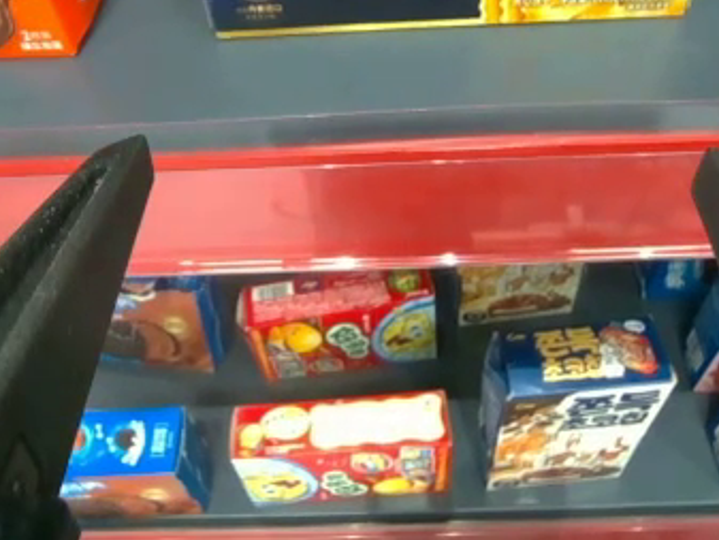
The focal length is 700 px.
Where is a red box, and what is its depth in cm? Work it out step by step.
Location: (340, 447)
Endpoints: (231, 457), (450, 440)
Apparent size = √((450 − 231)² + (457 − 440)²) = 220 px
Actual size ≈ 16.4 cm
Depth = focal length × actual size / apparent size = 700 × 16.4 / 220 = 52.2 cm
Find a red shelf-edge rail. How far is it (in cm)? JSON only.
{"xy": [530, 197], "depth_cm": 24.4}
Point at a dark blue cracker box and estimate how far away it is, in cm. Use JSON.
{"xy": [137, 477], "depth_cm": 51.5}
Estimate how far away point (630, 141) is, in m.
0.238
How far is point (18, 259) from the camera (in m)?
0.092
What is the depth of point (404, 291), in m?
0.590
